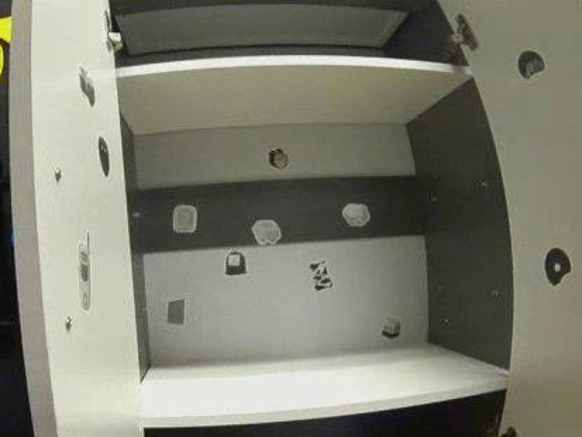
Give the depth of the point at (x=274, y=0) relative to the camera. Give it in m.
0.621 m

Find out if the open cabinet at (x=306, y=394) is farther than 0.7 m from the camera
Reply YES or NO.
NO

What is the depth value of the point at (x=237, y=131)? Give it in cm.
76.3 cm

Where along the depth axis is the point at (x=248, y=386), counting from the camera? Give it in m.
0.540 m

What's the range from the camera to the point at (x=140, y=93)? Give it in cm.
55.2 cm

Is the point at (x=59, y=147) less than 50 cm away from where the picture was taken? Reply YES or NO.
YES

